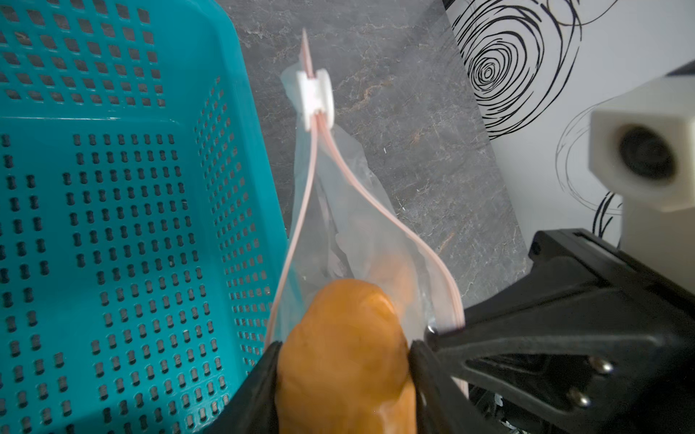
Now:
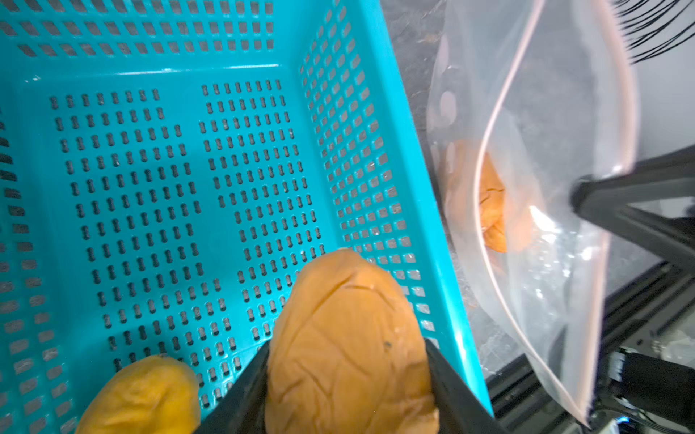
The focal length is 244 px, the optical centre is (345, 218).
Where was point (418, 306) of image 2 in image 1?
hidden
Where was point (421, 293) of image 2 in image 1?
hidden
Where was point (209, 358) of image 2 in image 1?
out of view
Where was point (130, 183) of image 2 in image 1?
out of view
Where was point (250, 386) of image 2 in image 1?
on the gripper
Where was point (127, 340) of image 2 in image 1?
out of view
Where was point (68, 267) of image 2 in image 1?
out of view
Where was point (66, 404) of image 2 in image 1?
out of view
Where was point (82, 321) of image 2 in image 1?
out of view
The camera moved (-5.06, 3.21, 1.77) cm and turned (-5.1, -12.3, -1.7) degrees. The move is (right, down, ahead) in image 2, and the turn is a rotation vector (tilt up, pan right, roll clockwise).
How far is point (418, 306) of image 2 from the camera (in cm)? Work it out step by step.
Match in image 1: hidden, so can't triangulate
Estimated depth ≈ 16.7 cm
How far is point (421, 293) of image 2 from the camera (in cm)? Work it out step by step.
Match in image 1: hidden, so can't triangulate
Estimated depth ≈ 15.6 cm
